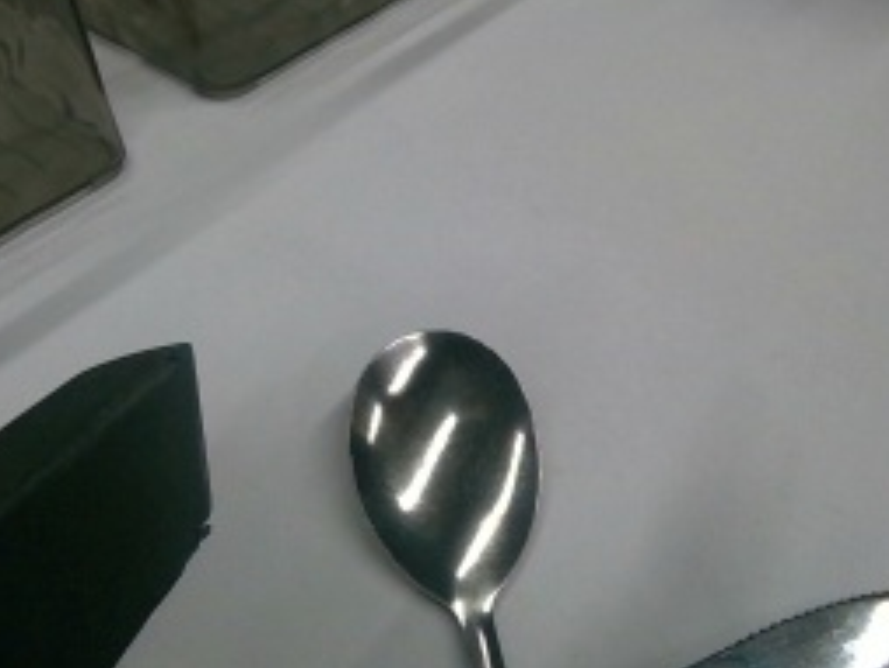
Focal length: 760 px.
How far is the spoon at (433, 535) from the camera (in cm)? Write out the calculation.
True size ≈ 2.7 cm
Opposite edges: (379, 535), (526, 535)
Size in the image = 526 − 379 = 147 px
Depth = focal length × true size ÷ size in the image = 760 × 2.7 ÷ 147 = 14.0 cm
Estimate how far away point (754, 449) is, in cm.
15.9
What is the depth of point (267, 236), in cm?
18.7
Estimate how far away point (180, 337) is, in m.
0.165
